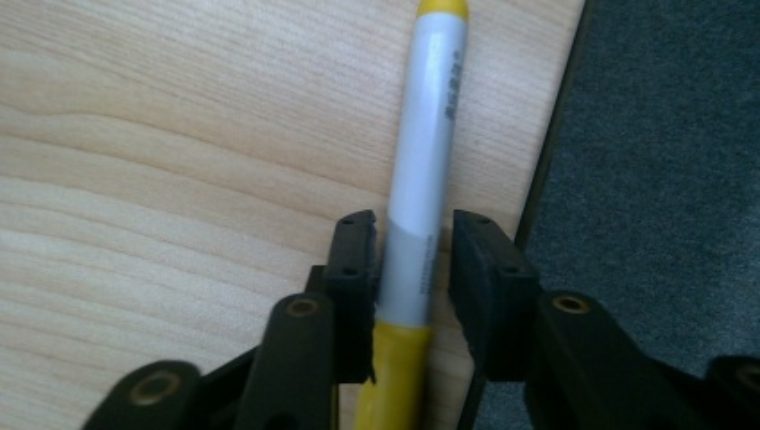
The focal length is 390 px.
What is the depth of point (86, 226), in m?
0.11
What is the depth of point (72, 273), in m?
0.11
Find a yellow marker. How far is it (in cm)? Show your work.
Pixel: (389, 398)
Endpoints: (389, 212), (439, 218)
Size in the image = sqrt((439 - 389)**2 + (218 - 212)**2) = 50 px
Physical size ~ 1.1 cm
Depth = focal length * physical size / size in the image = 390 * 1.1 / 50 = 8.6 cm
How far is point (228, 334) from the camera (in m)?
0.11
